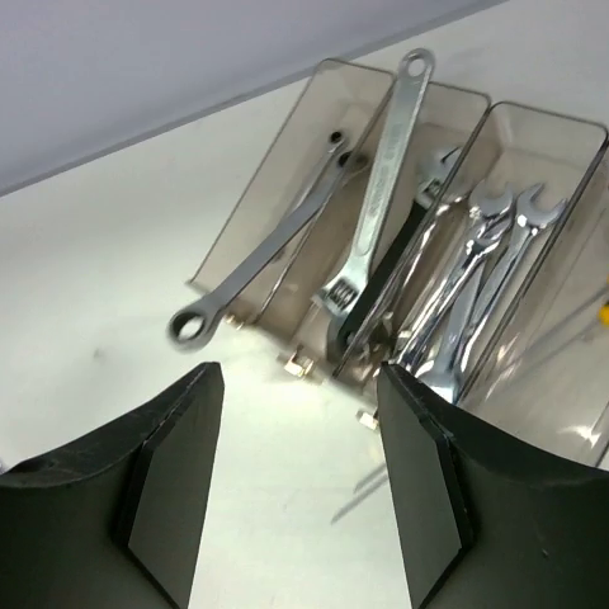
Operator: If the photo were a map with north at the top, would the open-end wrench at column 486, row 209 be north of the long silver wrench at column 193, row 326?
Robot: yes
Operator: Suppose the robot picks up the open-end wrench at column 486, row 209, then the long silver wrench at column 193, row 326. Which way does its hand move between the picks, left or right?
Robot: left
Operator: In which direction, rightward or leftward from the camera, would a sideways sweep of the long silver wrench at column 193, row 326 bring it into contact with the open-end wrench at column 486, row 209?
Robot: rightward
